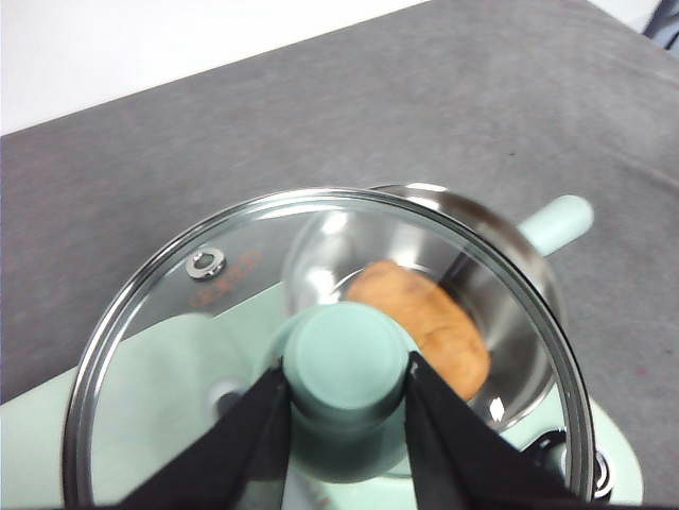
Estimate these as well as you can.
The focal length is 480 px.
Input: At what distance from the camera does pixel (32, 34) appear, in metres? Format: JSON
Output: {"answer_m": 0.424}
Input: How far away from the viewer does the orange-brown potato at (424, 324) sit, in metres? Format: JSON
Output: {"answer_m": 0.183}
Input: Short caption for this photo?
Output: Gripper holding a lid above a toy stove
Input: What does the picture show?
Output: A black gripper holds a clear lid by its pale green knob, with a small metal pan containing an orange-brown object on a pale green toy stove below.
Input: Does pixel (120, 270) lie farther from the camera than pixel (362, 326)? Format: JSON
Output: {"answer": true}
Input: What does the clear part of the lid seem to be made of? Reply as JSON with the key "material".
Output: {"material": "glass"}
